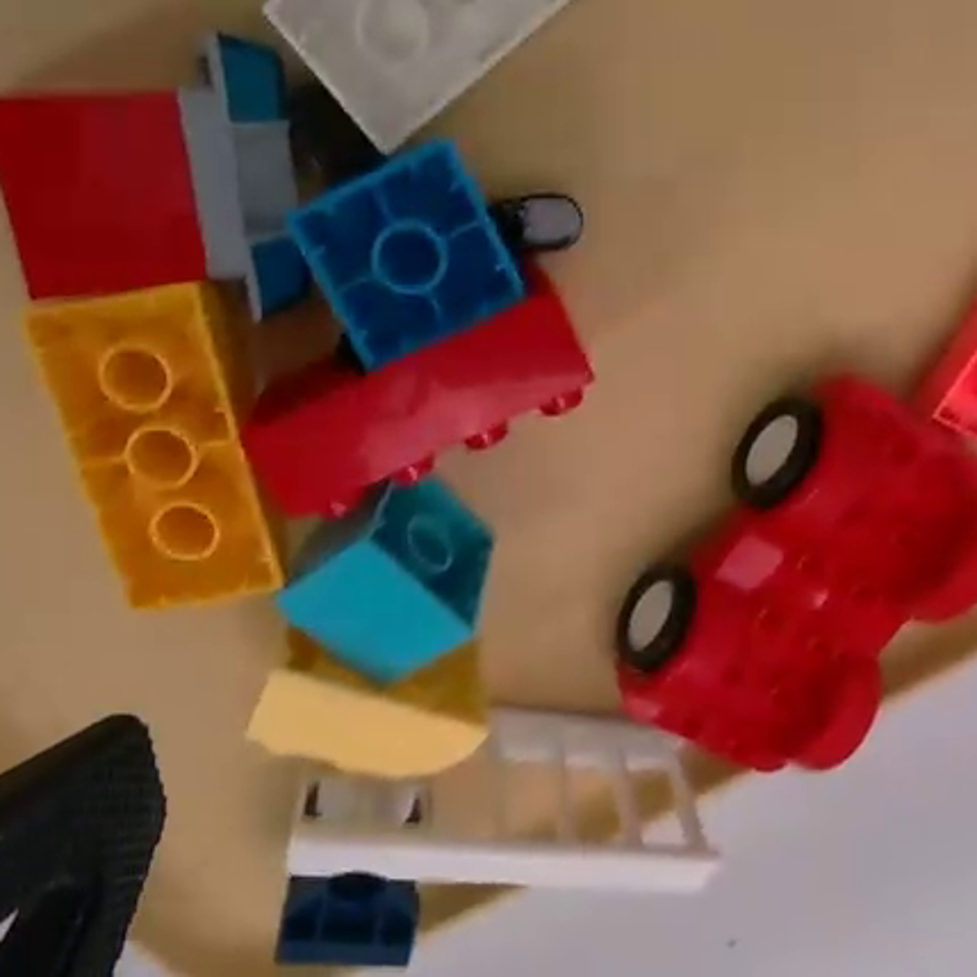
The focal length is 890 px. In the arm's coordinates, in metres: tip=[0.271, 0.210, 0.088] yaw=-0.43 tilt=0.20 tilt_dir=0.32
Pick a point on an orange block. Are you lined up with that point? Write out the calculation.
Orange block: pixel (158, 442)
Spot straight below the gripper: (511, 426)
Gap right in the picture ≈ -0.074 m
Gap up in the picture ≈ 0.006 m
Picture right, in the arm's axes = (cos(yaw), sin(yaw)) = (cos(-0.43), sin(-0.43)) = (0.909, -0.417)
Picture up, in the arm's axes = (-sin(yaw), cos(yaw)) = (0.417, 0.909)
Move = gap right × picture right + gap up × picture up = -0.074 × (0.909, -0.417) + 0.006 × (0.417, 0.909) = (-0.065, 0.036) m
Target = tip + move = (0.271, 0.210) + (-0.065, 0.036) = (0.206, 0.246) m
Length of the move = √((-0.065)² + 0.036²) = 0.074 m
Lined up (within 0.02 m)? 0.074 ≥ 0.02, so no
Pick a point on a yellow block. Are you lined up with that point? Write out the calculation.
Yellow block: pixel (365, 725)
Spot straight below the gripper: (511, 426)
Gap right in the picture ≈ -0.036 m
Gap up in the picture ≈ -0.057 m
Picture right, in the arm's axes = (cos(yaw), sin(yaw)) = (cos(-0.43), sin(-0.43)) = (0.909, -0.417)
Picture up, in the arm's axes = (-sin(yaw), cos(yaw)) = (0.417, 0.909)
Move = gap right × picture right + gap up × picture up = -0.036 × (0.909, -0.417) + (-0.057) × (0.417, 0.909) = (-0.056, -0.037) m
Target = tip + move = (0.271, 0.210) + (-0.056, -0.037) = (0.215, 0.173) m
Length of the move = √((-0.056)² + (-0.037)²) = 0.067 m
Lined up (within 0.02 m)? 0.067 ≥ 0.02, so no
